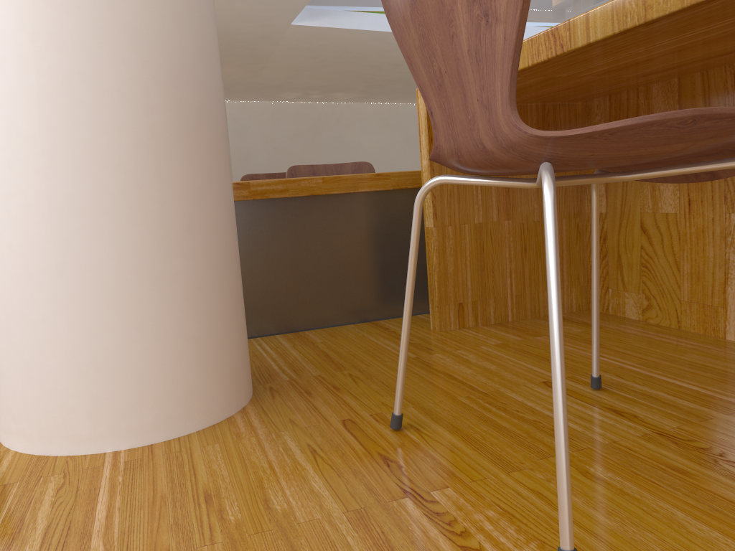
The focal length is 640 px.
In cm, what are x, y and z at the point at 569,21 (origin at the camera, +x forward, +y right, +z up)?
(100, 32, 40)

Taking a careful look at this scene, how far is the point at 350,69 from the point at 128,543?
33.7ft

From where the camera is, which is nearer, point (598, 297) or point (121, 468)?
point (121, 468)

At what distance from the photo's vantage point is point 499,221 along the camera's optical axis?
161cm

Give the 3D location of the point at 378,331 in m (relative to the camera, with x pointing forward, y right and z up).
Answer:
(1.64, 0.03, -0.15)

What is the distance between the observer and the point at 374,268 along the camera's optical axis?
1.78 m

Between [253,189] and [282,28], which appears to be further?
[282,28]

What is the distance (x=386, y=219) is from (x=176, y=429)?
3.12 feet

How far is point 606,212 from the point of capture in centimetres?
162

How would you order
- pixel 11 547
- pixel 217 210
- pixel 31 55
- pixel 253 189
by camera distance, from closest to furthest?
pixel 11 547, pixel 31 55, pixel 217 210, pixel 253 189

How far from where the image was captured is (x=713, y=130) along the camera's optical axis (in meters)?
0.61

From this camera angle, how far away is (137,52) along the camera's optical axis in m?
0.92

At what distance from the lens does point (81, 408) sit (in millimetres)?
936

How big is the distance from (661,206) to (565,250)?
0.96ft

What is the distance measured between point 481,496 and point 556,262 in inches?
12.1

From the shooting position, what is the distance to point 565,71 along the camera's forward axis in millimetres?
1182

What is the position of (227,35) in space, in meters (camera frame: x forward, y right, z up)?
(8.09, -1.77, 3.05)

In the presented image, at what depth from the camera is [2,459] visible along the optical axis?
3.12ft

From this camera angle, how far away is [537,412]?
98 centimetres

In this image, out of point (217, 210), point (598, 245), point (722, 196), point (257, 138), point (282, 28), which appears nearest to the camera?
point (598, 245)

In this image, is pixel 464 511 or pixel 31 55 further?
pixel 31 55

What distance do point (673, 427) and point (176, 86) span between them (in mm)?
877

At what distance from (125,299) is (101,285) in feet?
0.12
